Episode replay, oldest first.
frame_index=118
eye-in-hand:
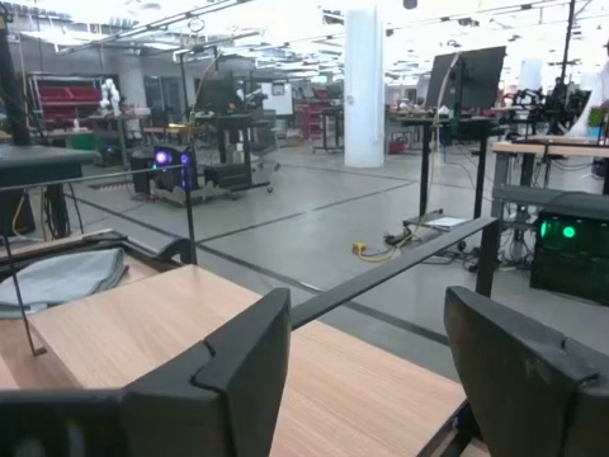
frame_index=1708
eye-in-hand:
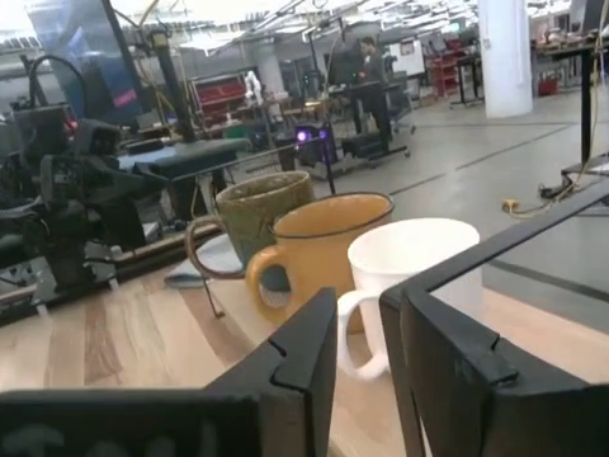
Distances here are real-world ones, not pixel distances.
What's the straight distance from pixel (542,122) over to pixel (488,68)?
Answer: 3.1 feet
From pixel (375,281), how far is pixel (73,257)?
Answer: 2.0 feet
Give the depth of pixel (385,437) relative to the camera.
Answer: 0.8 feet
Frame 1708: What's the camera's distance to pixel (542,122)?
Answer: 15.6 feet
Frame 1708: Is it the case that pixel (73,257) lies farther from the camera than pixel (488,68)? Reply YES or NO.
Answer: NO
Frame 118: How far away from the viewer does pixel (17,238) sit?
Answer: 10.3 feet
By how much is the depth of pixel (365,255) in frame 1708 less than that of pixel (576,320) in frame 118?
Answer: 6.2 feet
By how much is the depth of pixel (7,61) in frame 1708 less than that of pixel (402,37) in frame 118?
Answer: 3.0 feet
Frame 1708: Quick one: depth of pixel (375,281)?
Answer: 0.8 feet
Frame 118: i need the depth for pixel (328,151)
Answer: 20.6 feet
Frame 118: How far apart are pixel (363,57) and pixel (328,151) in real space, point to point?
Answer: 4.9 feet
